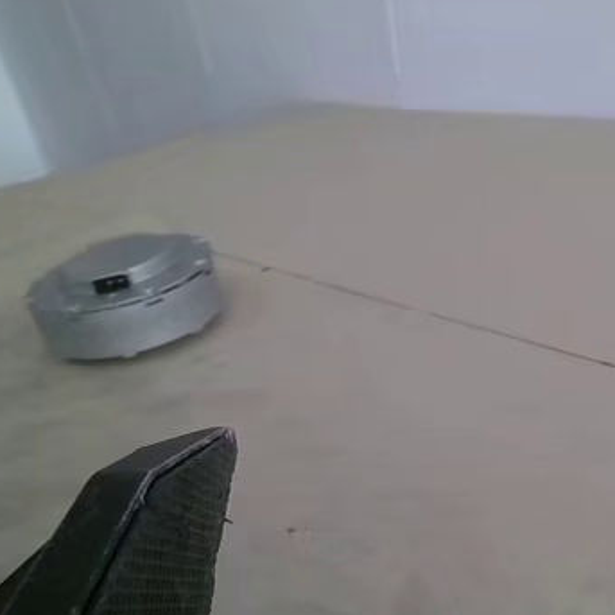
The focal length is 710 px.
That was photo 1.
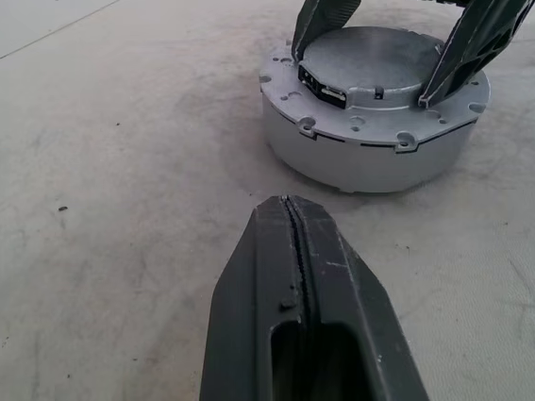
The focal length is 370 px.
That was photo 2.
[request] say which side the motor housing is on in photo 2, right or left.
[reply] Right
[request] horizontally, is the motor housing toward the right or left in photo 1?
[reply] Left
